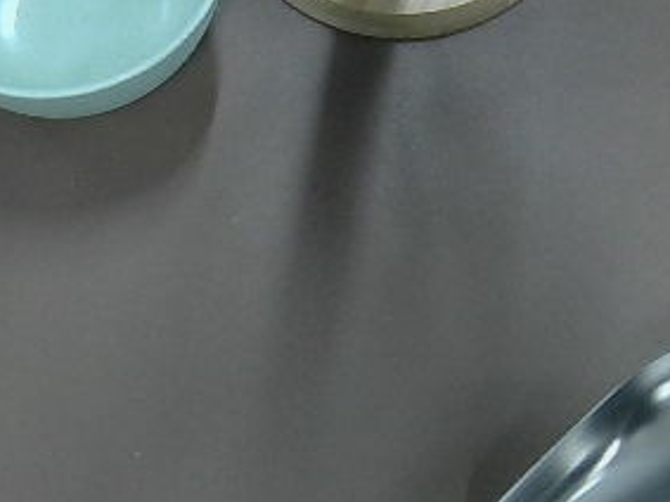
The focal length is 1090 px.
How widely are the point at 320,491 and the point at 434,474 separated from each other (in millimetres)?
43

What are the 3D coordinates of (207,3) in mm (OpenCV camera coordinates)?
(-47, -91, 409)

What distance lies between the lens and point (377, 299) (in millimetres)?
430

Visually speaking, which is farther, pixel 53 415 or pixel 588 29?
pixel 588 29

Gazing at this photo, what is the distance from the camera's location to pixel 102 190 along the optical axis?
44.3cm

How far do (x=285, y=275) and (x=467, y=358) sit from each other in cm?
7.8

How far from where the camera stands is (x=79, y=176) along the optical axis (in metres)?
0.445

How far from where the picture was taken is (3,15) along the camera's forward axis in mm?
455

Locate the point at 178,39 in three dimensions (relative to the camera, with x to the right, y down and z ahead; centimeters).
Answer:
(-5.7, -7.7, 40.5)

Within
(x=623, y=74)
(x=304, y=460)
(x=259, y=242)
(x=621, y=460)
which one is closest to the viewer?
(x=621, y=460)

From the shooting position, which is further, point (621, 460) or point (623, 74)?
point (623, 74)

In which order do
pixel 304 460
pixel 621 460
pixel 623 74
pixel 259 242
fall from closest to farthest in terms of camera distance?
pixel 621 460 → pixel 304 460 → pixel 259 242 → pixel 623 74

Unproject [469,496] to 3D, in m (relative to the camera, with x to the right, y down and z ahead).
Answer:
(0.050, 0.091, 0.405)

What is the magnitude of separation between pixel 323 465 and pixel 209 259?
0.307 ft

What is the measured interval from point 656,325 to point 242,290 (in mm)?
161

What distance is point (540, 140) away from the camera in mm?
455

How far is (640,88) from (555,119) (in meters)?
0.038

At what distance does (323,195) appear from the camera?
17.51 inches

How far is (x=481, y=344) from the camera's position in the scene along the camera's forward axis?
0.425 meters

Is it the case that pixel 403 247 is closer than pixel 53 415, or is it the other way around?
pixel 53 415

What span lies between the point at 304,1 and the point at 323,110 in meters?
0.049

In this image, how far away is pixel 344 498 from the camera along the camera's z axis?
0.403 meters

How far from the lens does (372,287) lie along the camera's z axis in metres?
0.432
